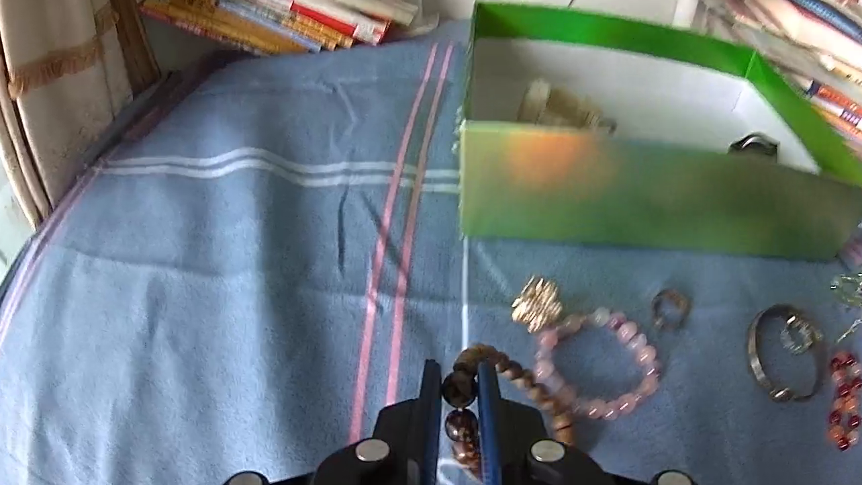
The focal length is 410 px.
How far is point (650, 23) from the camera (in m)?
0.28
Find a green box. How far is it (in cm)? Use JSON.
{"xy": [663, 181], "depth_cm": 17.7}
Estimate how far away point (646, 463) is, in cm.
14.6
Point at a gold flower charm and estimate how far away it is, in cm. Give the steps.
Pixel: (536, 308)
Opposite edges: (525, 325), (555, 282)
Size in the image = sqrt((555 - 525)**2 + (325 - 282)**2) = 52 px
Actual size ~ 2.4 cm
Distance = focal length * actual size / size in the image = 410 * 2.4 / 52 = 18.9 cm
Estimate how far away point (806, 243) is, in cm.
19.8
